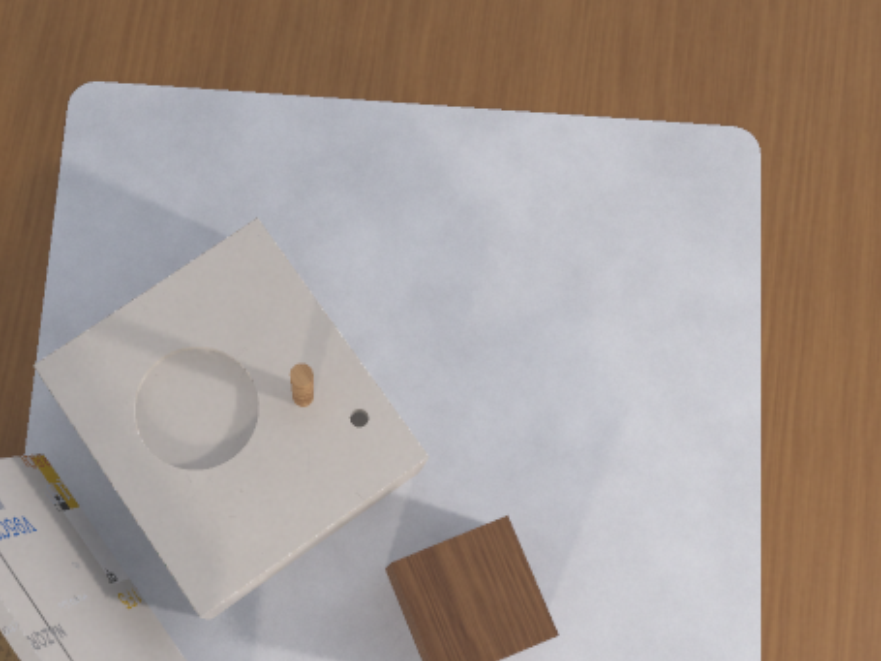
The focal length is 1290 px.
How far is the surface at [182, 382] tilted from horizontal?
0 degrees
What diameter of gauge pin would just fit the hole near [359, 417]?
0.3 in
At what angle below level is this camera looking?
76 degrees
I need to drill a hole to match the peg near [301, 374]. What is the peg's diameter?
0.4 in
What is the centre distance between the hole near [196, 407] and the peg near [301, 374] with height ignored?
1.8 in
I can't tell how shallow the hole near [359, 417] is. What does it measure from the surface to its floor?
0.4 in
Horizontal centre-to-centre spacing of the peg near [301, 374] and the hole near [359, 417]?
1.0 in
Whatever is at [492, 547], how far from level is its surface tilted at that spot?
0 degrees
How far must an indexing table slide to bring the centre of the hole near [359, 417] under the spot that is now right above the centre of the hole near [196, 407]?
2.8 in
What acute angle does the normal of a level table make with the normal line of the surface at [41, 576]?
72 degrees
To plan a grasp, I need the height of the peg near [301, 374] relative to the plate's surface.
2.0 in
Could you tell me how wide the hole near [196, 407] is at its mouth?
2.1 in
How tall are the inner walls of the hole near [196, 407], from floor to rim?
0.2 in
